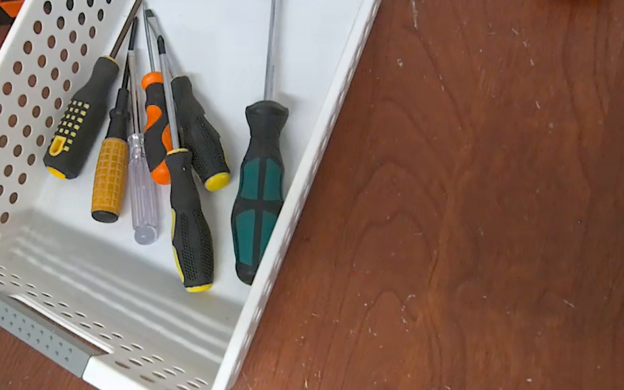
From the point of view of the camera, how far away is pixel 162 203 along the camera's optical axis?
30.3cm

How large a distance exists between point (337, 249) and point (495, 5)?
17.6 centimetres

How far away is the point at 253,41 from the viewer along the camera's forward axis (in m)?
0.333

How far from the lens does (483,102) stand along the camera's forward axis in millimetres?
315

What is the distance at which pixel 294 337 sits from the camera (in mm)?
279

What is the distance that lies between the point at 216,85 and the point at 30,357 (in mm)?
225

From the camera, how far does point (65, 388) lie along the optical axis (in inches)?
10.72

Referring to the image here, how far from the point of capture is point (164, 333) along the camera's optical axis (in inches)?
10.96

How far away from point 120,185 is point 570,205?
0.263 metres

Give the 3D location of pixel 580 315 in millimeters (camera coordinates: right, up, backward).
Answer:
(129, -58, -281)

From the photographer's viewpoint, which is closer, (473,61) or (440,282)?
(440,282)

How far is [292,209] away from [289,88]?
13.1 centimetres

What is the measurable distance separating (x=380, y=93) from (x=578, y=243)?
130 mm

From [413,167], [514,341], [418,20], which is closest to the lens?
[514,341]

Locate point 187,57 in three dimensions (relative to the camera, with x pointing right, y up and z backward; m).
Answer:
(-0.095, 0.096, -0.331)

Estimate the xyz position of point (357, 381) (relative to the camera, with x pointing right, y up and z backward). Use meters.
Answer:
(0.021, -0.098, -0.272)

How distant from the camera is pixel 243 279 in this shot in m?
0.264

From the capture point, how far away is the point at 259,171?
0.274 meters

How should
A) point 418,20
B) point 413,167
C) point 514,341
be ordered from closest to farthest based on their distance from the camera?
1. point 514,341
2. point 413,167
3. point 418,20

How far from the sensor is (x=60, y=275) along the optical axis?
0.291m

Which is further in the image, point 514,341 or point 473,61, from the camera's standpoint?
point 473,61

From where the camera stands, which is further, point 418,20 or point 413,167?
point 418,20

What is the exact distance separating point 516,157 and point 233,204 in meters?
0.163
